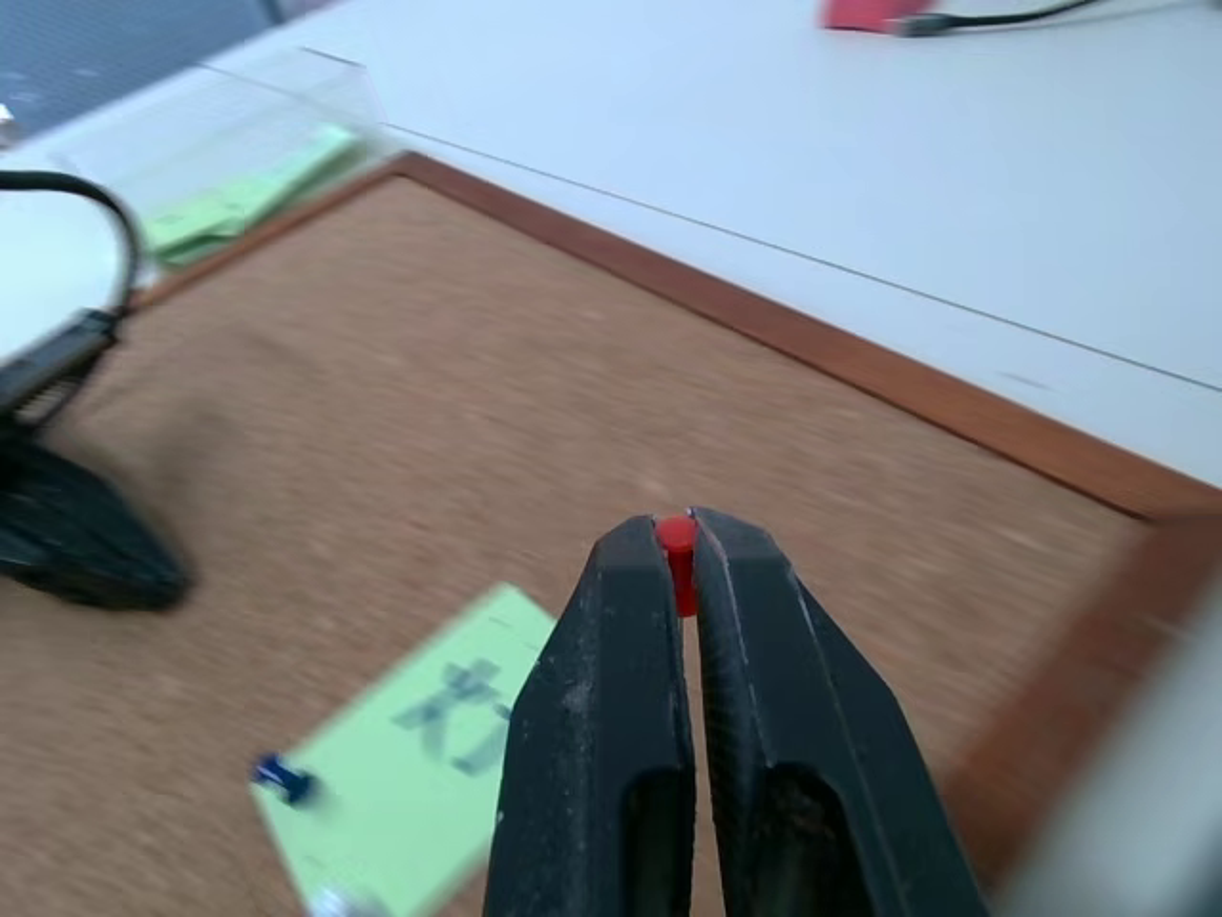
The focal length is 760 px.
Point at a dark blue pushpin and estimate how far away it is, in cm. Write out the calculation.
Location: (294, 784)
Edges: (257, 762), (308, 795)
Span in the image = sqrt((308 - 257)^2 + (795 - 762)^2) = 61 px
True span: about 1.3 cm
Distance from the camera = focal length * true span / span in the image = 760 * 1.3 / 61 = 16.2 cm
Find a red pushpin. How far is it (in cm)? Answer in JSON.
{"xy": [676, 533], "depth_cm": 9.4}
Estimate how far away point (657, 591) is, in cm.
7.6
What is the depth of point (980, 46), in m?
0.396
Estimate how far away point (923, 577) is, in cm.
16.9
